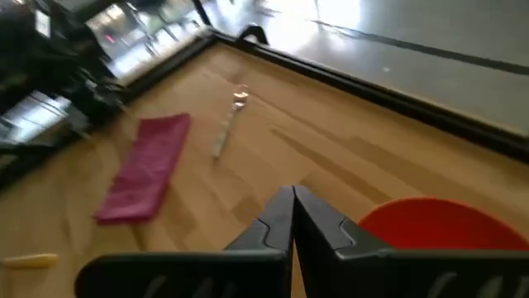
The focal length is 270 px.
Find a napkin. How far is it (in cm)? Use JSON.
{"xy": [149, 168], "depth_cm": 48.6}
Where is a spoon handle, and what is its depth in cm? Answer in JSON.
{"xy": [32, 260], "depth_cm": 43.1}
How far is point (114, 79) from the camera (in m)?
0.772
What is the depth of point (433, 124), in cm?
37.2
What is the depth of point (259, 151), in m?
0.441
